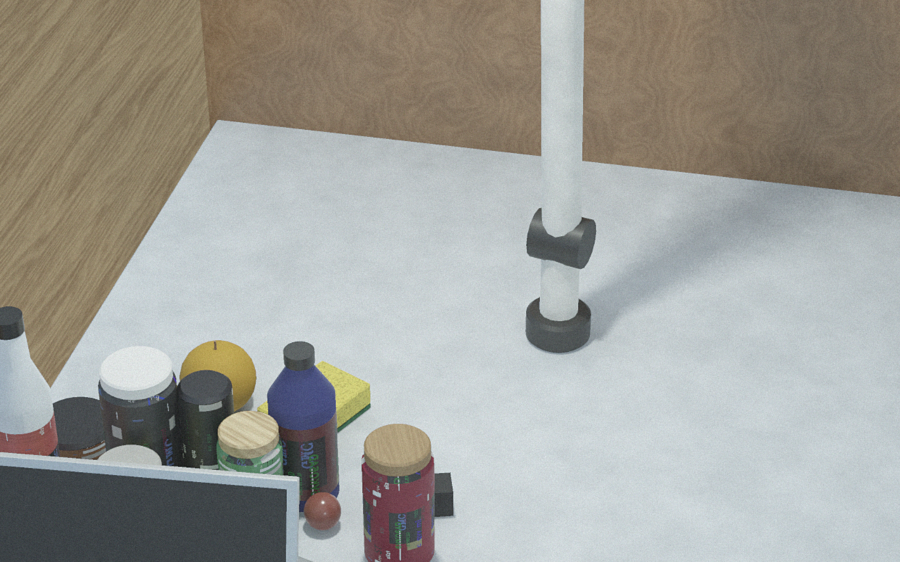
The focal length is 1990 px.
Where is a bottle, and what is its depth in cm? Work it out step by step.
Pixel: (306, 422)
Edge pixels: (278, 427), (336, 424)
Apparent size = √((336 - 278)² + (427 - 424)²) = 58 px
Actual size ≈ 5.6 cm
Depth = focal length × actual size / apparent size = 1990 × 5.6 / 58 = 192.1 cm
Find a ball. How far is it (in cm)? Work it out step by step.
Pixel: (322, 511)
Edge pixels: (322, 492), (322, 530)
Apparent size = 530 - 492 = 38 px
Actual size ≈ 3.6 cm
Depth = focal length × actual size / apparent size = 1990 × 3.6 / 38 = 188.5 cm
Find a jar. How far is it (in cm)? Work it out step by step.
Pixel: (140, 402)
Edge pixels: (134, 346), (142, 445)
Apparent size = √((142 - 134)² + (445 - 346)²) = 99 px
Actual size ≈ 9.6 cm
Depth = focal length × actual size / apparent size = 1990 × 9.6 / 99 = 193.0 cm
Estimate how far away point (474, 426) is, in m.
2.060
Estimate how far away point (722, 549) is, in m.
1.907
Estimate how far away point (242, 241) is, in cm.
234.4
